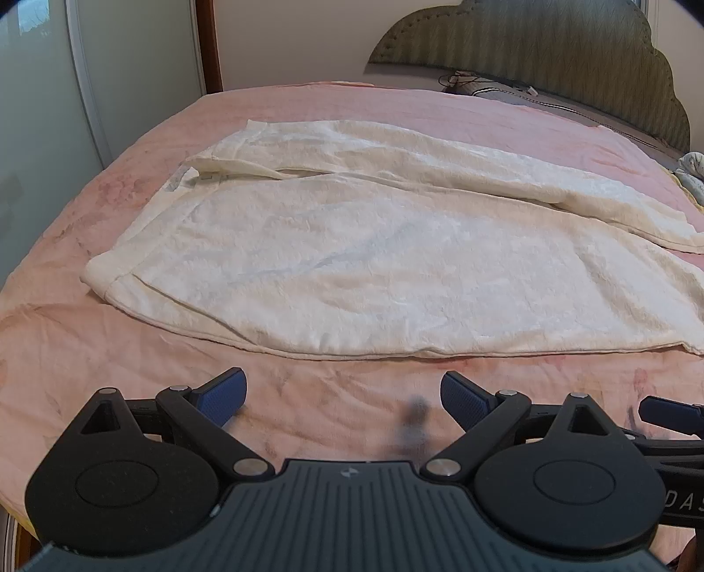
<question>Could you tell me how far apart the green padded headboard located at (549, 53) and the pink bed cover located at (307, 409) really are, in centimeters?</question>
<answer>The 3D distance between the green padded headboard located at (549, 53) and the pink bed cover located at (307, 409) comes to 172.8 cm.</answer>
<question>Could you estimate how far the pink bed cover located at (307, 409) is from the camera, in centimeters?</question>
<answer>Measured from the camera, the pink bed cover located at (307, 409) is 17.1 cm away.</answer>
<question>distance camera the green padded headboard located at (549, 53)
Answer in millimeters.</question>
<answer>Relative to the camera, the green padded headboard located at (549, 53) sits at a depth of 991 mm.</answer>
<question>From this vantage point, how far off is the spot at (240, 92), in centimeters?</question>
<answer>From the lens, the spot at (240, 92) is about 61.1 cm away.</answer>
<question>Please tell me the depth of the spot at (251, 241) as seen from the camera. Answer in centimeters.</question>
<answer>The spot at (251, 241) sits 25.9 cm from the camera.</answer>
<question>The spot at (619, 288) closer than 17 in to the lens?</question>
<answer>Yes</answer>
